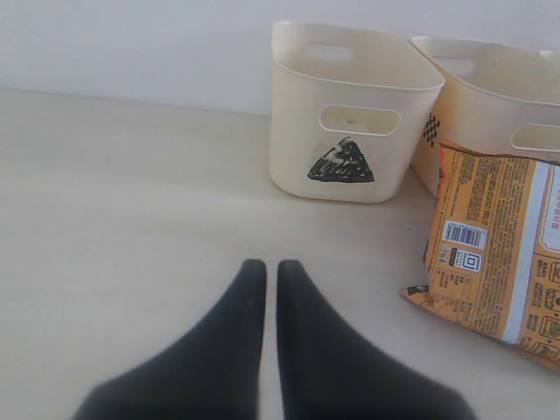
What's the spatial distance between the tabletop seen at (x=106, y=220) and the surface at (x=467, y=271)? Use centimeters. 31.3 centimeters.
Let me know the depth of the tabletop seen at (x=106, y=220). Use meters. 0.404 meters.
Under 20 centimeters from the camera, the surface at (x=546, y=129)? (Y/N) N.
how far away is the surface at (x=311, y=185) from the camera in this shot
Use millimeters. 459 millimeters.
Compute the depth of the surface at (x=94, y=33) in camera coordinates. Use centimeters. 58.1 centimeters.
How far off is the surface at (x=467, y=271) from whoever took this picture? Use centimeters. 31.4 centimeters.
